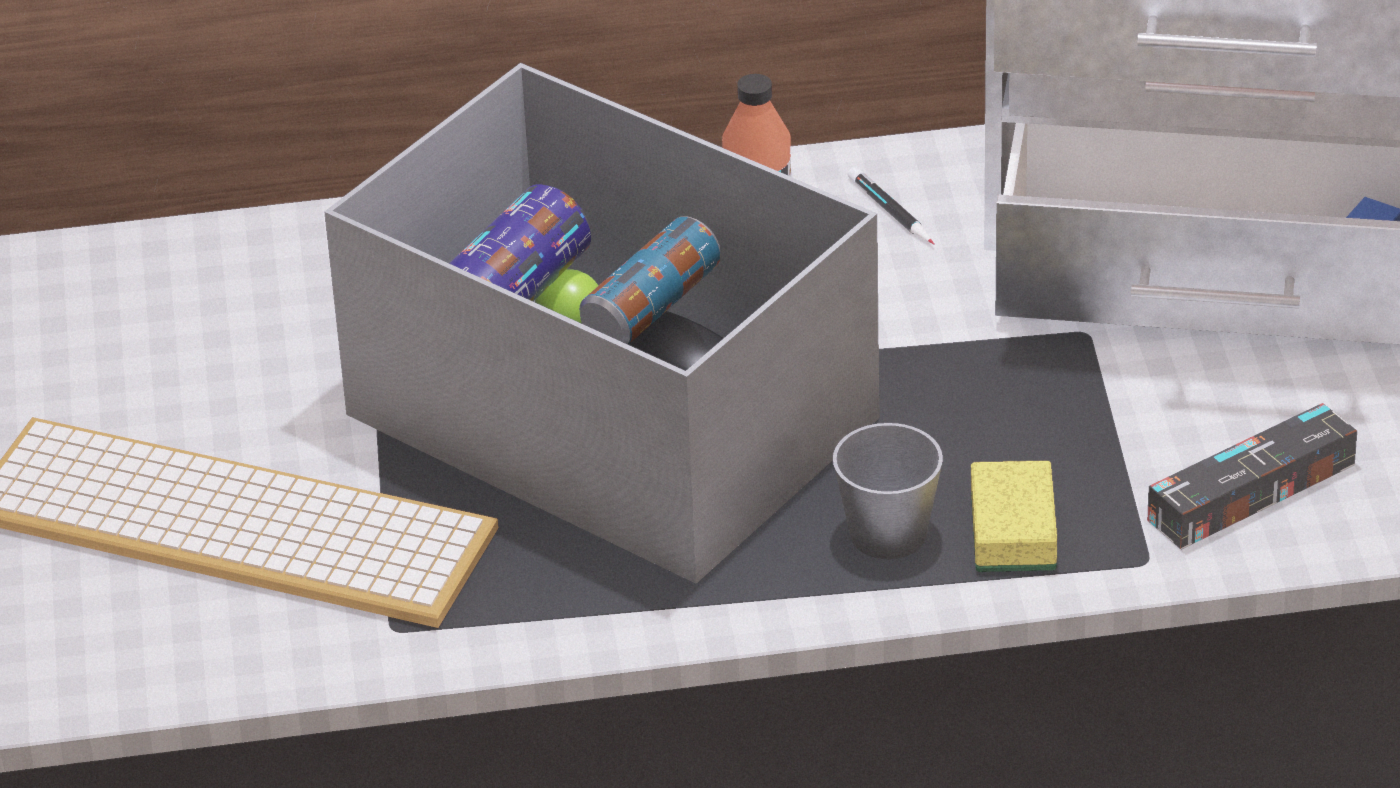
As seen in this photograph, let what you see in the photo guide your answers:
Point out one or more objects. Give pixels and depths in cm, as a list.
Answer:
- keyboard (240, 521): 370.1 cm
- can (651, 280): 368.0 cm

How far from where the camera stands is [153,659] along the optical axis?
11.812ft

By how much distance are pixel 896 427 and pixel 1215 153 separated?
18.79 inches

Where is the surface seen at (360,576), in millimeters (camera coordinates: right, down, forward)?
(-279, 150, 3642)

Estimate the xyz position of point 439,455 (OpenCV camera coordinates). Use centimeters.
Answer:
(-22.2, 5.2, 377.7)

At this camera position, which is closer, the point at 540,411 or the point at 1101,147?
the point at 540,411

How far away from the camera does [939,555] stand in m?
3.664

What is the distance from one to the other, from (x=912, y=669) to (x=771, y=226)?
0.871m

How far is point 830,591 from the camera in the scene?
11.924 ft

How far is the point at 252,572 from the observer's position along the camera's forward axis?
11.992 ft

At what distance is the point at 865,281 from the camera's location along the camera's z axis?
3692 millimetres

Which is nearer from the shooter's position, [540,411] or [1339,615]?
[540,411]

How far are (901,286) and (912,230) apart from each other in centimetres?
7.4

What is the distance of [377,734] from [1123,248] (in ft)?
3.429

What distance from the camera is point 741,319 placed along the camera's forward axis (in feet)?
12.601

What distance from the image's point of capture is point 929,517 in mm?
3658

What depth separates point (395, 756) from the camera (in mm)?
4423
